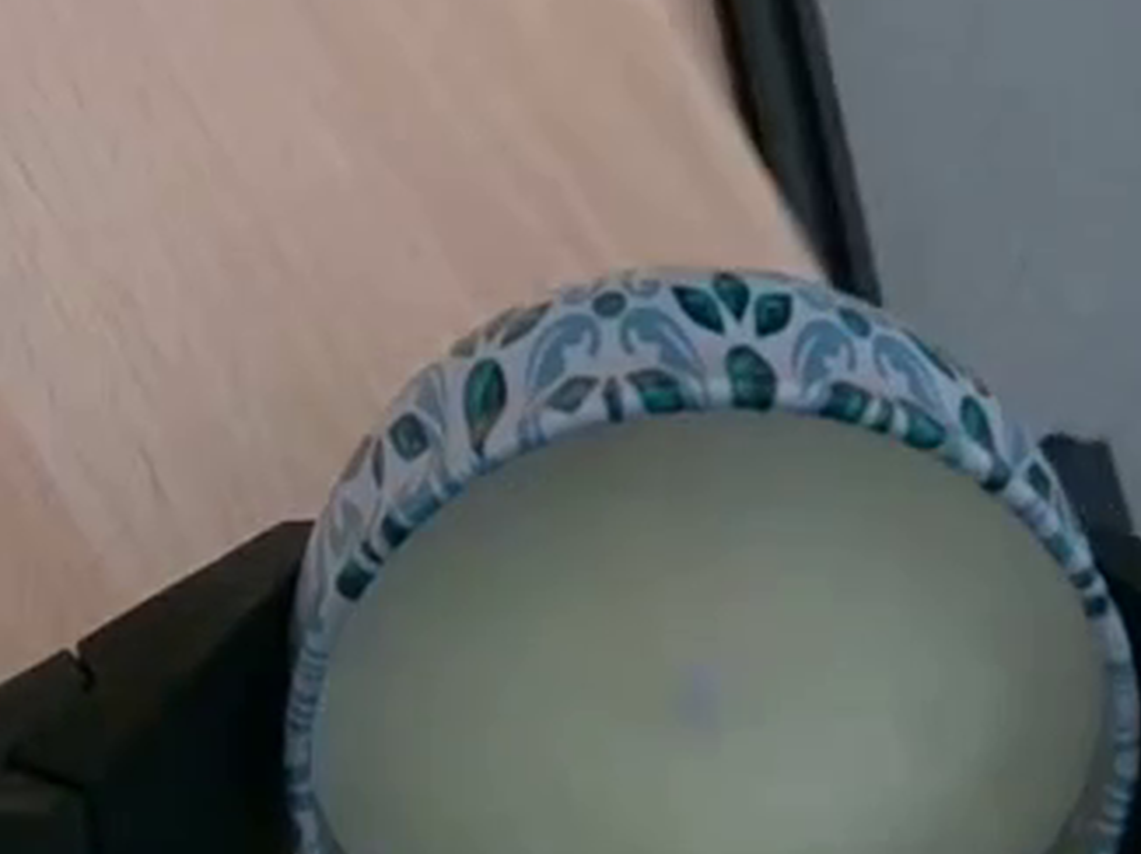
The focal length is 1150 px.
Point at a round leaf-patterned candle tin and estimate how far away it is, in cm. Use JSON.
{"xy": [712, 666], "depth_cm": 9.1}
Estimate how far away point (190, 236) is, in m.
0.126
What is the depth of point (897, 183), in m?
1.232
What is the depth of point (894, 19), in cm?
125.3
